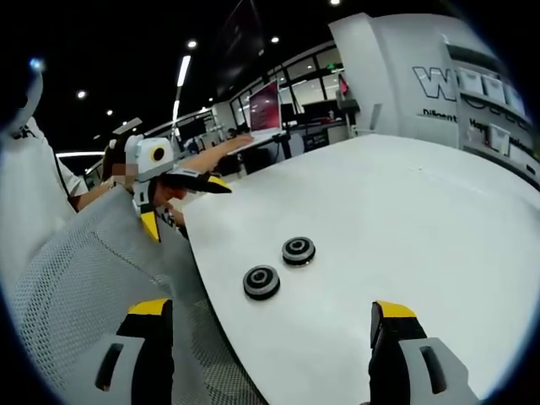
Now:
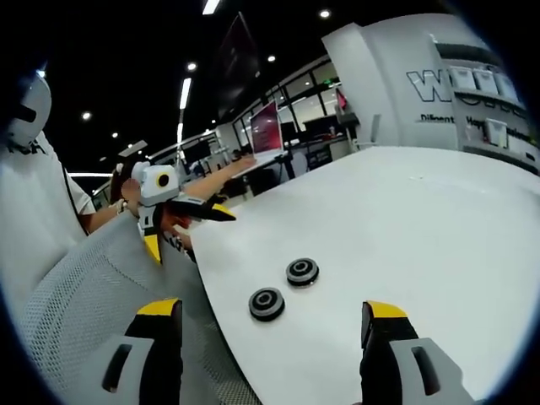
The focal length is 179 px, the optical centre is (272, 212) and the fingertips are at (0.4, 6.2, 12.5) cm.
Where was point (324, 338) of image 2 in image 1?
[321, 321]
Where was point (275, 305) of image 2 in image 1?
[270, 284]
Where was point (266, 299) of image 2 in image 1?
[261, 277]
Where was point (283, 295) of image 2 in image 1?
[278, 274]
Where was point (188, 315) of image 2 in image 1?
[178, 295]
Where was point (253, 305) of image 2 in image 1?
[247, 283]
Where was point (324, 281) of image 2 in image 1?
[320, 262]
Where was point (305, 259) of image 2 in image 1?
[302, 238]
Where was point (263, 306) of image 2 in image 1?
[258, 284]
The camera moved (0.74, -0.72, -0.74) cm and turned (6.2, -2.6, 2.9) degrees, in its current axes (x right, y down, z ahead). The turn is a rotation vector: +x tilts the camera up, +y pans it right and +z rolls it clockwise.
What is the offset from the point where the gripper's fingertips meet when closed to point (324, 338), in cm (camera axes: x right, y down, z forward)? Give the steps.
In image 1: (321, 321)
Lens distortion: too large to triangulate
Estimated depth: about 14.0 cm
Right of the camera: about 5.2 cm
Down from the camera: about 12.6 cm
From the fingertips = (right, down, depth) - fingertips = (5.2, 12.6, 14.0) - (0.4, 6.2, 12.5) = (4.8, 6.4, 1.5) cm
Would closing now pinch that exact spot? no
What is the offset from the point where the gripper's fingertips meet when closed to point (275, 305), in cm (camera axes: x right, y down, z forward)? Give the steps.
In image 1: (270, 284)
Lens distortion: small
With the camera's turn undone = (270, 284) rotated by (-6.2, 2.6, -2.9) degrees = (283, 308)
Shift in x = 283 - 275 = 8 px, too small to triangulate
Estimated depth: about 18.1 cm
Right of the camera: about 0.3 cm
Down from the camera: about 10.4 cm
From the fingertips = (right, down, depth) - fingertips = (0.3, 10.4, 18.1) - (0.4, 6.2, 12.5) = (-0.1, 4.2, 5.6) cm
Would closing now pinch that exact spot? no
